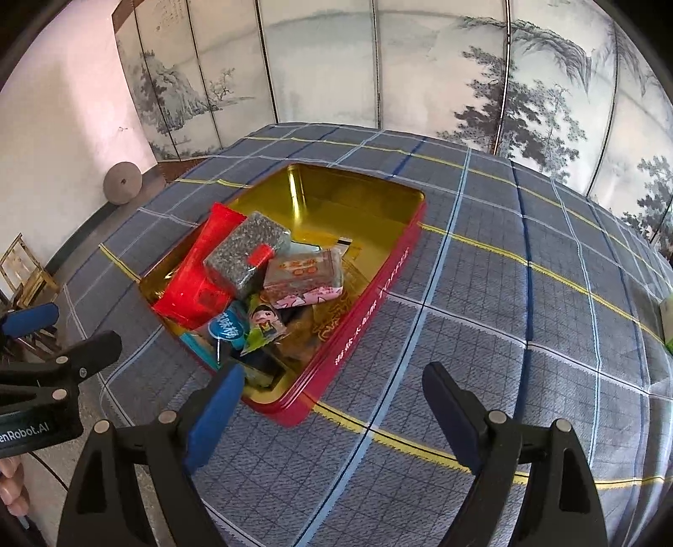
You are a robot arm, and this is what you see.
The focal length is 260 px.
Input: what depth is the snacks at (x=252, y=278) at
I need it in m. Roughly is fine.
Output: 0.17
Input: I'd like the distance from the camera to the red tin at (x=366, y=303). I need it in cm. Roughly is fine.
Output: 16
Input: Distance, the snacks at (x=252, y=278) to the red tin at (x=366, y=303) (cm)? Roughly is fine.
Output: 8
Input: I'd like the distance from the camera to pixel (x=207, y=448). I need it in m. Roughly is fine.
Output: 0.06
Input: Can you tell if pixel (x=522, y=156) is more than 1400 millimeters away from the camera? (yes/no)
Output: no
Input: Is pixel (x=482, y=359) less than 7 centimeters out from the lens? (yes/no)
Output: no
